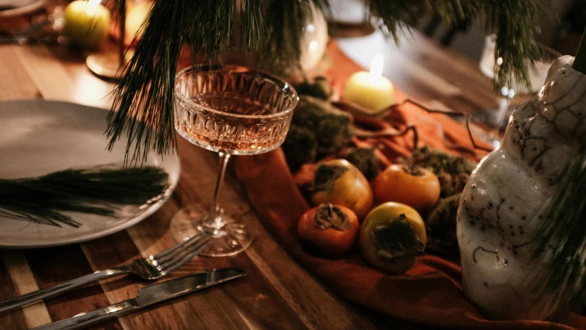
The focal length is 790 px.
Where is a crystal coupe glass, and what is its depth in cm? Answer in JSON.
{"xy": [227, 133], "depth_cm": 58.9}
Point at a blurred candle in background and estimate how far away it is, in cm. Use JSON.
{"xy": [370, 88], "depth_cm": 82.1}
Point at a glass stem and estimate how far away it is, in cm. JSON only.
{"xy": [219, 184], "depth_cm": 63.1}
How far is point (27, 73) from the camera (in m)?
0.780
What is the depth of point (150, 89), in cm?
52.8
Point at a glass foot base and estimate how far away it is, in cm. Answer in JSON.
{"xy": [216, 236], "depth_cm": 63.2}
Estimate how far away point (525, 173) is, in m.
0.542
